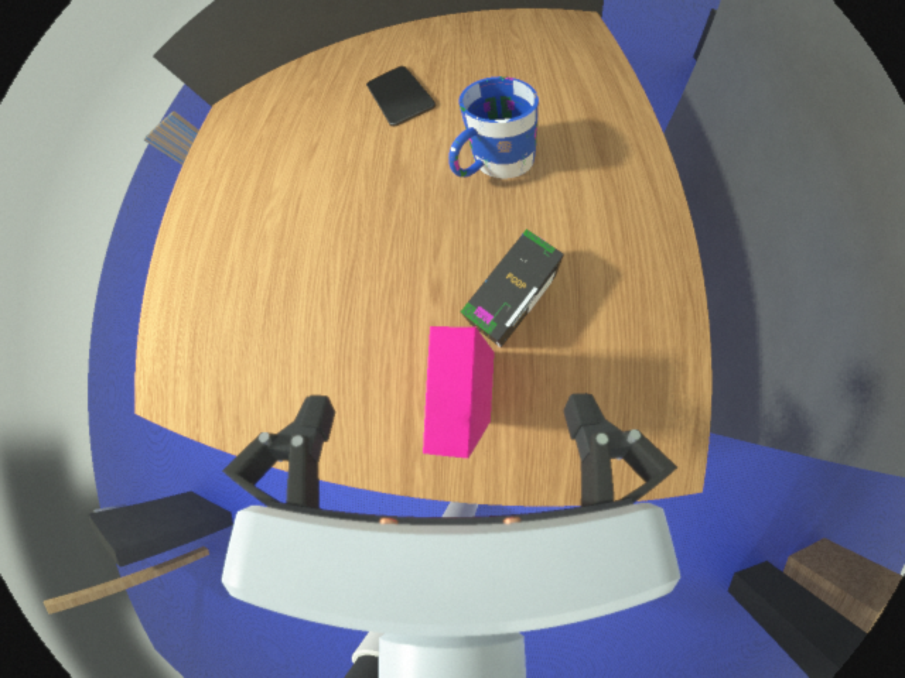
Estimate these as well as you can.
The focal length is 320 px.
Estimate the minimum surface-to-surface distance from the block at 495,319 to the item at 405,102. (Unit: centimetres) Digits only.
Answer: 26.3
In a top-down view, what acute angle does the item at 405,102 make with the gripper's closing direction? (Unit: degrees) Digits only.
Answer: 66
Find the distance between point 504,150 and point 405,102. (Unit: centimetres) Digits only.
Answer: 21.8
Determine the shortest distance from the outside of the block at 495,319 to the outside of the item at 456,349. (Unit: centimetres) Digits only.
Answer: 0.7
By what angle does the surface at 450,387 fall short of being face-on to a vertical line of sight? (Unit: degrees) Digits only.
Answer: 0
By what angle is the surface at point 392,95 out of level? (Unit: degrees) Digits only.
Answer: 0
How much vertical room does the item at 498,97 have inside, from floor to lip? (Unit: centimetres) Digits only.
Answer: 9.0
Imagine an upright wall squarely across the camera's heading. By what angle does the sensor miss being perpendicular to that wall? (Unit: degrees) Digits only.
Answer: 13
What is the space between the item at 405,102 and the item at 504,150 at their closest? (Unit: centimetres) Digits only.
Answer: 10.3
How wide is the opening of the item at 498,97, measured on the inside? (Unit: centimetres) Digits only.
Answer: 7.0
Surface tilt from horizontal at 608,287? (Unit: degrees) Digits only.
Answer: 0
